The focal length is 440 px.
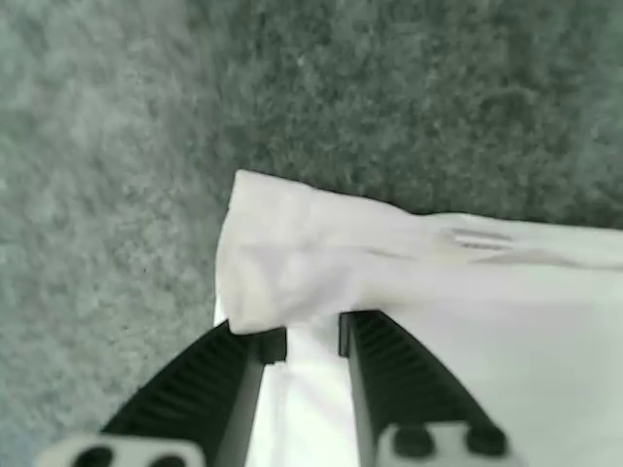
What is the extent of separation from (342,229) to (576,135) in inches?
2.23

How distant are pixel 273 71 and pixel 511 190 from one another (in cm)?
6.2

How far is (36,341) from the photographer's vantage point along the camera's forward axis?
120mm

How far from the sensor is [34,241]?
107mm

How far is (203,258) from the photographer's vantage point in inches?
4.34

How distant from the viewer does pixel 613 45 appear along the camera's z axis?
0.091 metres

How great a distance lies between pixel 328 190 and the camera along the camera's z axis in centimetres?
10.4

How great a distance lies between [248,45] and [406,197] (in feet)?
0.160

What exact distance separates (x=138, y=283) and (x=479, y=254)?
0.086 metres

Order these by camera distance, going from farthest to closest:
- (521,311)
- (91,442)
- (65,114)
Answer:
1. (521,311)
2. (65,114)
3. (91,442)

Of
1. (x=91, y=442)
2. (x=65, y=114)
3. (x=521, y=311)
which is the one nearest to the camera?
(x=91, y=442)

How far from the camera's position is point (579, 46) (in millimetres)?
91

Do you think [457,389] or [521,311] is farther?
[521,311]

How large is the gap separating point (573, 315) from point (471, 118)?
0.196 ft

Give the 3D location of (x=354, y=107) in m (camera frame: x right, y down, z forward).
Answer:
(0.010, -0.028, 0.095)

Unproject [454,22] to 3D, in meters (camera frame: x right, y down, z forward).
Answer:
(0.029, -0.042, 0.088)

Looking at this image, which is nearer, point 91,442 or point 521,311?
point 91,442

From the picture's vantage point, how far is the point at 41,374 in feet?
0.412

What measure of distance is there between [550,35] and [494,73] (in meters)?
0.013

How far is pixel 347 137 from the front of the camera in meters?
0.098

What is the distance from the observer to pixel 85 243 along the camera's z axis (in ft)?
0.352

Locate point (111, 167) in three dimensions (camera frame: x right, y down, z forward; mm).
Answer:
(-45, -15, 99)

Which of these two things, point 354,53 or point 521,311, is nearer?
point 354,53
